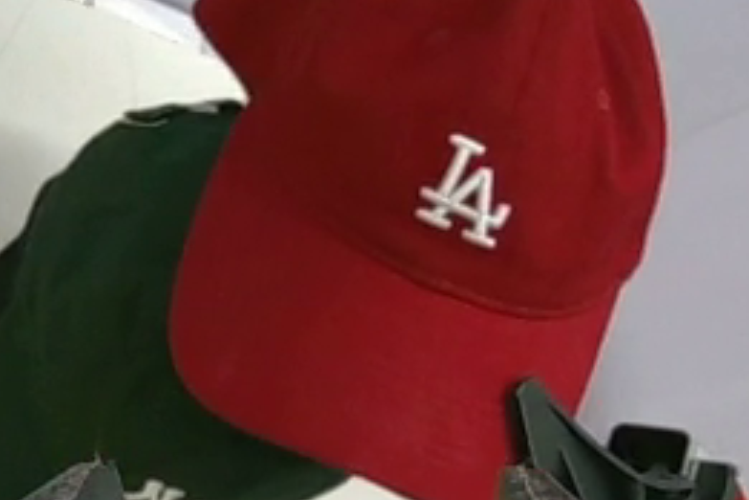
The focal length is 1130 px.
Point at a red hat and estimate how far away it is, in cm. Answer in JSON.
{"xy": [420, 225], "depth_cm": 38.6}
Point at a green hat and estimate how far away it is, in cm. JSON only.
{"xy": [38, 375], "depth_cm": 46.5}
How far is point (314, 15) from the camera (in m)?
0.39
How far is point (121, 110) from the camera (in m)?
0.73
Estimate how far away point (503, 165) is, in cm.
38.2
